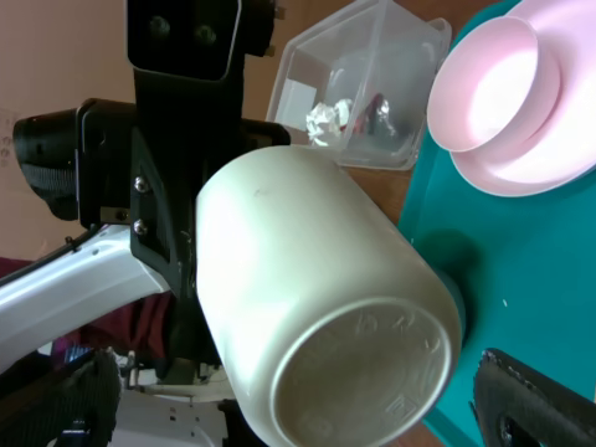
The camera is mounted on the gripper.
Operator: Is the spot at (133,199) at less than 400 mm from the camera?
Robot: Yes
Operator: How far off is the spot at (504,370) from whoever took this picture?
Robot: 83 mm
Operator: Tell me if the spot at (523,215) is beyond 610 mm from the camera.
Robot: No
Operator: Find the difference in distance from the camera, the spot at (239,169) versus the spot at (306,400).
Robot: 40 mm
Operator: What depth does the camera see the spot at (587,217) at?
Robot: 297 mm
Operator: What is the depth value of the spot at (240,381)?
Robot: 90 mm
Operator: Please give distance of the spot at (306,400) from the spot at (240,381).
Robot: 15 mm
